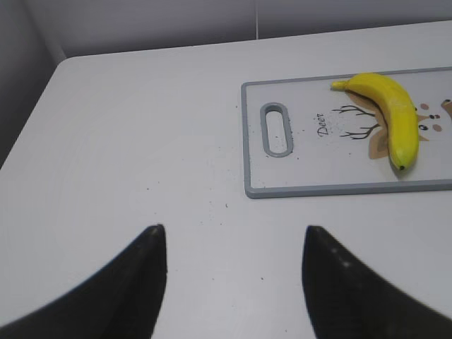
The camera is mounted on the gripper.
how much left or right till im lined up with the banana About 21.5 centimetres to the right, I think.
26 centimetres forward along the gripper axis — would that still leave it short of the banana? Yes.
